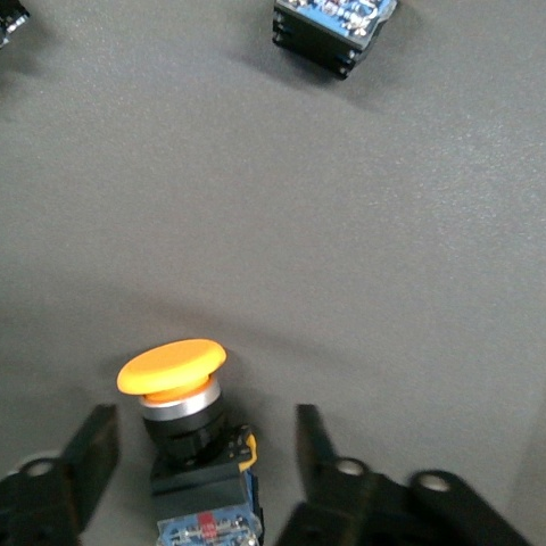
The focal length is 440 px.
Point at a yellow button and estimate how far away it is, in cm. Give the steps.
Location: (179, 366)
Endpoints: (117, 385), (224, 358)
Size in pixels = √((224 - 117)² + (385 - 358)²) = 110 px
True size ≈ 3.8 cm
Depth = focal length × true size / size in pixels = 440 × 3.8 / 110 = 15.2 cm
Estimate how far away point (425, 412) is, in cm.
17.6
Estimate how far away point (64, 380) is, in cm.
18.0
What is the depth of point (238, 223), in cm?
17.3
